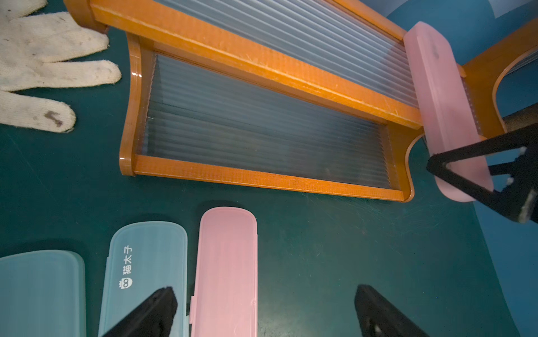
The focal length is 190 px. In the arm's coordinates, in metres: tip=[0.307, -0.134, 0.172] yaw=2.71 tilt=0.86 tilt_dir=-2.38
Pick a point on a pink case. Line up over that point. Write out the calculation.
Pink case: at (225, 298)
Where the gripper would land: (216, 265)
Error right in the image ≈ 0.012 m
Error up in the image ≈ -0.034 m
Image right, in the arm's axes = (cos(yaw), sin(yaw)) = (cos(2.71), sin(2.71)) = (-0.908, 0.418)
Image up, in the arm's axes = (-sin(yaw), cos(yaw)) = (-0.418, -0.908)
Move = error right × image right + error up × image up = 0.012 × (-0.908, 0.418) + (-0.034) × (-0.418, -0.908) = (0.003, 0.036) m
Goal = tip + move = (0.307, -0.134) + (0.003, 0.036) = (0.310, -0.098) m
Distance to move = √(0.003² + 0.036²) = 0.036 m
Already lined up (within 0.02 m)? 0.036 ≥ 0.02, so no
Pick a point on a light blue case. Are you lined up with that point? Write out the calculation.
Light blue case: at (148, 246)
Where the gripper would land: (216, 265)
Error right in the image ≈ -0.073 m
Error up in the image ≈ 0.019 m
Image right, in the arm's axes = (cos(yaw), sin(yaw)) = (cos(2.71), sin(2.71)) = (-0.908, 0.418)
Image up, in the arm's axes = (-sin(yaw), cos(yaw)) = (-0.418, -0.908)
Move = error right × image right + error up × image up = -0.073 × (-0.908, 0.418) + 0.019 × (-0.418, -0.908) = (0.058, -0.048) m
Goal = tip + move = (0.307, -0.134) + (0.058, -0.048) = (0.365, -0.182) m
Distance to move = √(0.058² + (-0.048)²) = 0.075 m
Lined up (within 0.02 m)? 0.075 ≥ 0.02, so no
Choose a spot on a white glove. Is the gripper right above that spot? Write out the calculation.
White glove: at (53, 34)
Where the gripper would land: (216, 265)
Error right in the image ≈ -0.207 m
Error up in the image ≈ 0.242 m
Image right, in the arm's axes = (cos(yaw), sin(yaw)) = (cos(2.71), sin(2.71)) = (-0.908, 0.418)
Image up, in the arm's axes = (-sin(yaw), cos(yaw)) = (-0.418, -0.908)
Move = error right × image right + error up × image up = -0.207 × (-0.908, 0.418) + 0.242 × (-0.418, -0.908) = (0.087, -0.306) m
Goal = tip + move = (0.307, -0.134) + (0.087, -0.306) = (0.394, -0.440) m
Distance to move = √(0.087² + (-0.306)²) = 0.318 m
Lined up (within 0.02 m)? 0.318 ≥ 0.02, so no
